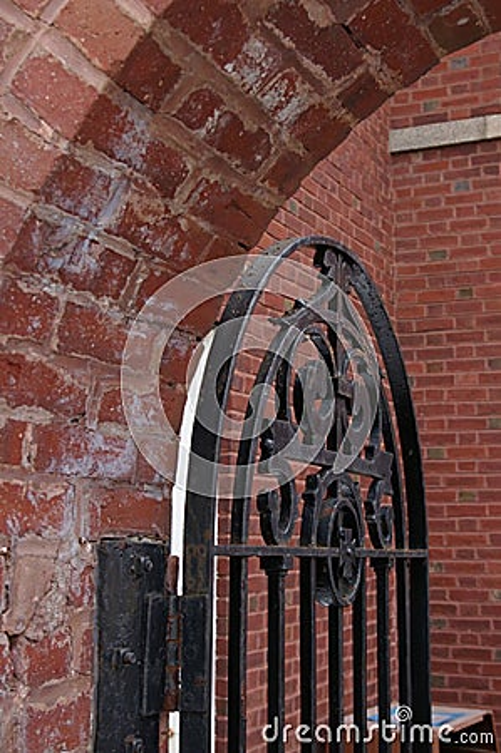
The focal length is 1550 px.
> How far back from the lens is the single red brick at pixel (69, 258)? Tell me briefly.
Roughly 2.51 m.
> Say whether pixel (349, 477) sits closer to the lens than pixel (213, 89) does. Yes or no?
No
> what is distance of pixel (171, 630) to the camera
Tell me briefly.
2.70 m, roughly.
